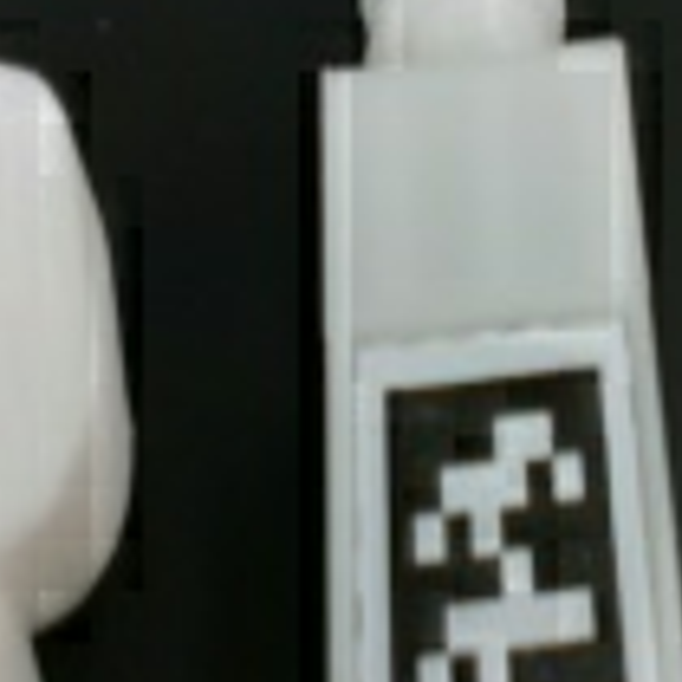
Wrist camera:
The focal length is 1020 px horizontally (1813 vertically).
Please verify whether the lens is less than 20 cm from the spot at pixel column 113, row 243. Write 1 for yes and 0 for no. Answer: 1
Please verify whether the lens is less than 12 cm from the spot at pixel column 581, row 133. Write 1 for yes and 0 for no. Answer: 1
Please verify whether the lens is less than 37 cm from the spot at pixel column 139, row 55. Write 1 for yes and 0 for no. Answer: 1
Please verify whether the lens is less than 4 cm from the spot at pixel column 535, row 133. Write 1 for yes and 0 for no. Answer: 0
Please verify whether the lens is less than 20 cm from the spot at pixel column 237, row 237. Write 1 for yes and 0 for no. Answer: 1
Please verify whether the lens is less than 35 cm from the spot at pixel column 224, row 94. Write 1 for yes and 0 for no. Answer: 1
